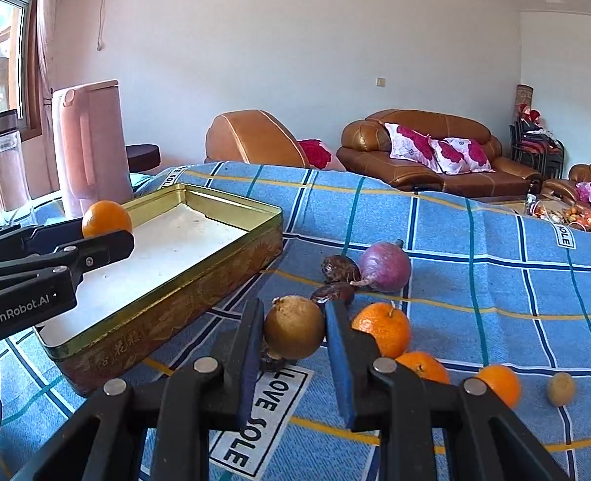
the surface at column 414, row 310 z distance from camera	26.8 centimetres.
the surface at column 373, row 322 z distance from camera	21.0 centimetres.
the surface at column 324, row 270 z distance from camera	29.7 centimetres.
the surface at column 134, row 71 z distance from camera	190.4 centimetres.
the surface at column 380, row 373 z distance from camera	7.2 centimetres.
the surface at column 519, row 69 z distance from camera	291.2 centimetres.
